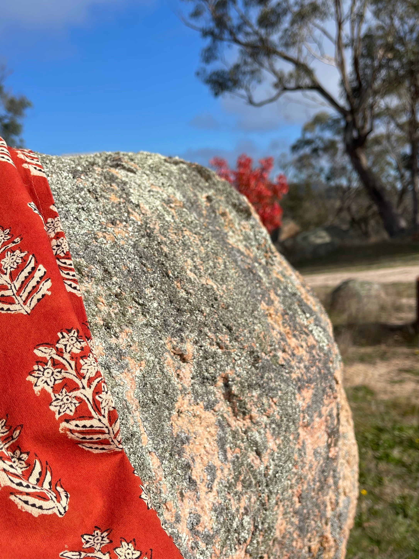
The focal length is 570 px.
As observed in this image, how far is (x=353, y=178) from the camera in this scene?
28321mm

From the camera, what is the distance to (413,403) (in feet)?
17.1

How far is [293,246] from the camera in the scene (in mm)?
21207

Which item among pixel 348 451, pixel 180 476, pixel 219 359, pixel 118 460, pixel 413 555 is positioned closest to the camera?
pixel 118 460

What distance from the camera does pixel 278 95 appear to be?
2129 cm

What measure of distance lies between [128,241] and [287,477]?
90cm

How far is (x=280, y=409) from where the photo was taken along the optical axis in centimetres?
183

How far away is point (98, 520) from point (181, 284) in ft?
2.81

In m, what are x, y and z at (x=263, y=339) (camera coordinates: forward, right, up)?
(1.91, 0.18, -0.20)

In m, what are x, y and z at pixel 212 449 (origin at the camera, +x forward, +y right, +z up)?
(1.58, 0.01, -0.48)

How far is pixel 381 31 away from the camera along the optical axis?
65.6 feet

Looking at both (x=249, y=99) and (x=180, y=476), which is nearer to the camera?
(x=180, y=476)

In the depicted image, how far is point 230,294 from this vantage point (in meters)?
1.91

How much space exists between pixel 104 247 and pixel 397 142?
92.6 feet

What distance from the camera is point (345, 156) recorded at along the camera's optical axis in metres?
28.1

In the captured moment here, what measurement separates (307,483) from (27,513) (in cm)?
114

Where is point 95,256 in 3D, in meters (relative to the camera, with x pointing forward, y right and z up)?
(1.65, -0.33, 0.07)

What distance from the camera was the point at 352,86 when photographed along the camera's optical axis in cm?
2095

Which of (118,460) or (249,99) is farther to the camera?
(249,99)

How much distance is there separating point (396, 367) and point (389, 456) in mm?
2346

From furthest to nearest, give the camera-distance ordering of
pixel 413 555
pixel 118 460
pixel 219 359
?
pixel 413 555, pixel 219 359, pixel 118 460

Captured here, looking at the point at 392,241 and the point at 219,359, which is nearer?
the point at 219,359

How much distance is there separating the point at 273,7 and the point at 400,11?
13.8 ft
